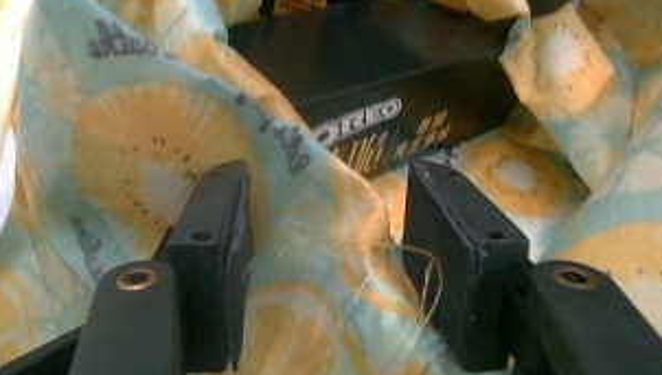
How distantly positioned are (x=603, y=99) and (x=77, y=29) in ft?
0.634

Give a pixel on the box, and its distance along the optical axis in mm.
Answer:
(378, 84), 158 mm

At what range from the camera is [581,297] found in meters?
0.068

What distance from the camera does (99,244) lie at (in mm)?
110

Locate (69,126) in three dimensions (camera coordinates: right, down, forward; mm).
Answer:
(-54, -13, 92)

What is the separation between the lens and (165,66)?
0.088m

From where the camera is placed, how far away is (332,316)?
3.57 inches

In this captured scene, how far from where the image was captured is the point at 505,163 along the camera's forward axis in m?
0.224

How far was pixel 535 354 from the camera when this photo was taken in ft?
0.236

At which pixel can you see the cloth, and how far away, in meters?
(137, 150), 0.094 meters

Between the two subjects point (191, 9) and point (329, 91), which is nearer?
point (191, 9)

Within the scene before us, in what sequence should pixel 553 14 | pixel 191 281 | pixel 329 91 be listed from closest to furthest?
pixel 191 281, pixel 329 91, pixel 553 14

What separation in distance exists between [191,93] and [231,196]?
0.023 meters

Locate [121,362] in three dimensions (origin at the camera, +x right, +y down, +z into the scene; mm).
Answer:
(-24, 20, 53)

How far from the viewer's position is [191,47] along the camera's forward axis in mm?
93

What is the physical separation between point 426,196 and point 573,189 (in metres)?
0.157

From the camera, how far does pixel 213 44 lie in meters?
0.093

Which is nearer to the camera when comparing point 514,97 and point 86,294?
point 86,294

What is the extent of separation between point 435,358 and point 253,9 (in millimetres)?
134
